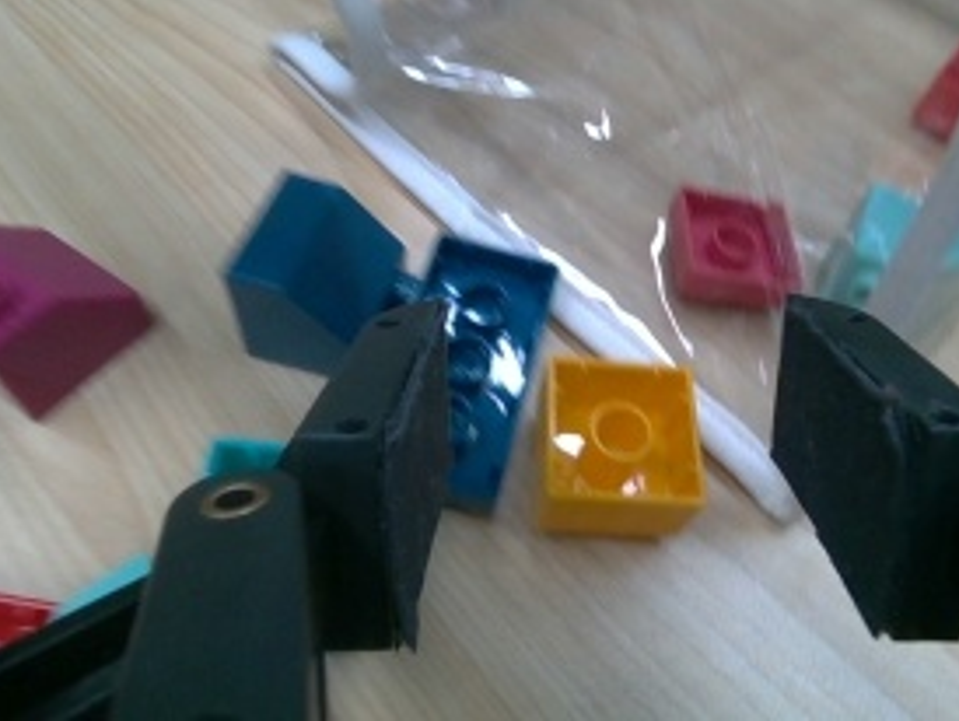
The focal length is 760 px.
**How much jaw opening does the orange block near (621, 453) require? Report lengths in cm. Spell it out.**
three centimetres

